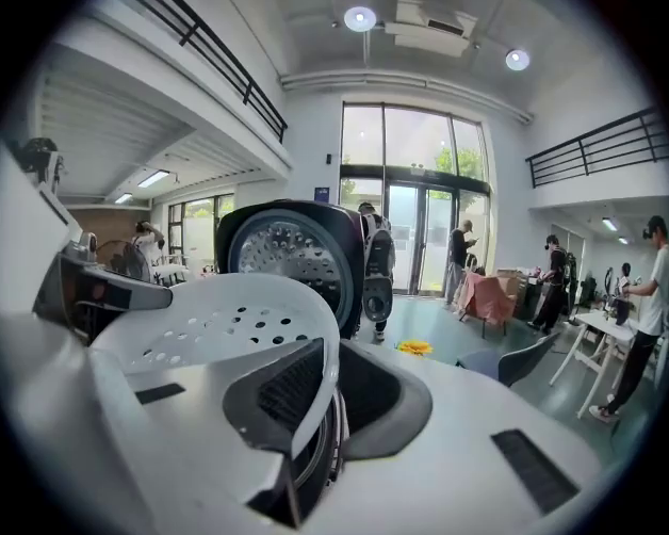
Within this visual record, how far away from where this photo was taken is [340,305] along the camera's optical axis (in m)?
0.23

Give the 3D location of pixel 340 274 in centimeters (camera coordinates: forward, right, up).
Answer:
(21.5, 0.8, -0.9)

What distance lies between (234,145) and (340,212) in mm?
2364

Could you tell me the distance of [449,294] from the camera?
2.60m

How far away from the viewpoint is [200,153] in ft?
6.29

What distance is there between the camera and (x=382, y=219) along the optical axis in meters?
1.55

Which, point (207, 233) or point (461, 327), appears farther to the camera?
point (207, 233)

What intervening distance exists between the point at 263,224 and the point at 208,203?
5.02 m

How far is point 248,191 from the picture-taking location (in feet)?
10.19

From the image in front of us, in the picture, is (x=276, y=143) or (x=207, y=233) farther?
(x=207, y=233)

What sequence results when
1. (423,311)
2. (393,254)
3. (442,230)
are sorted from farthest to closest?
(442,230) → (423,311) → (393,254)

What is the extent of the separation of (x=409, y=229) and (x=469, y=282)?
1.57m

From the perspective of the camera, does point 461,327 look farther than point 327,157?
No

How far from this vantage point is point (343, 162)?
2.99 meters

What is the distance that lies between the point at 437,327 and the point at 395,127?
156.84 inches

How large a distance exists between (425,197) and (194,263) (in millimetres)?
5798

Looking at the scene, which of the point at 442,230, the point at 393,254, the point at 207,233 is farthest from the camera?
the point at 207,233

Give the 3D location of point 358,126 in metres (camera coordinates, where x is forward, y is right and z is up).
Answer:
(2.803, 0.528, 3.071)

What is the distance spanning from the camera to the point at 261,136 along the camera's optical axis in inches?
70.24

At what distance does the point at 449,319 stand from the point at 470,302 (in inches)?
18.62

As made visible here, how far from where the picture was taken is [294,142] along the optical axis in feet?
9.19

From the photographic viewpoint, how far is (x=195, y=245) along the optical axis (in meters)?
3.77

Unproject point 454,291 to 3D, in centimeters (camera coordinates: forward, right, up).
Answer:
(256.7, 220.6, -45.3)
